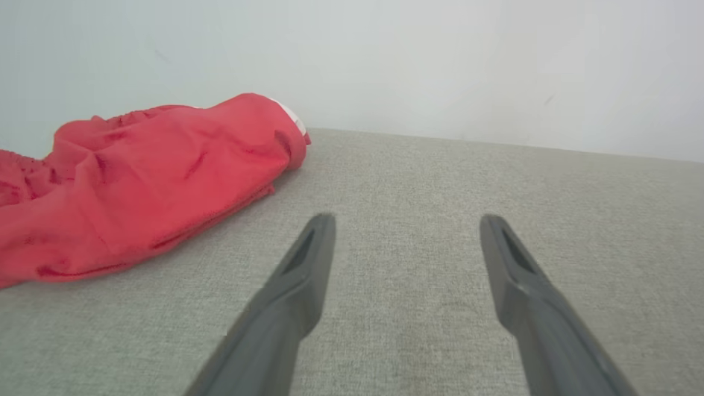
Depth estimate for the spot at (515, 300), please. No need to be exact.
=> 0.08 m
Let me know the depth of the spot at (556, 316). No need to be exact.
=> 0.07 m
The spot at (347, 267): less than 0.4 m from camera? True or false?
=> true
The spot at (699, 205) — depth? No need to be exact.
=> 0.28 m
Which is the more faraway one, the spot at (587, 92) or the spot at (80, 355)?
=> the spot at (587, 92)
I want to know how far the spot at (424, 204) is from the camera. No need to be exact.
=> 0.27 m
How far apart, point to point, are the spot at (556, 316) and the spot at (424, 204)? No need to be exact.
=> 0.20 m
